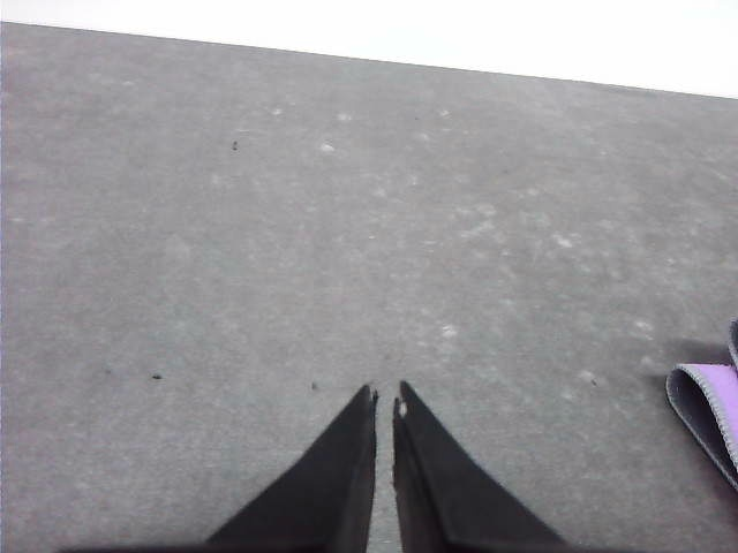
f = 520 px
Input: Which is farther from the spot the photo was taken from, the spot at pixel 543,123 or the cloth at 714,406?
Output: The spot at pixel 543,123.
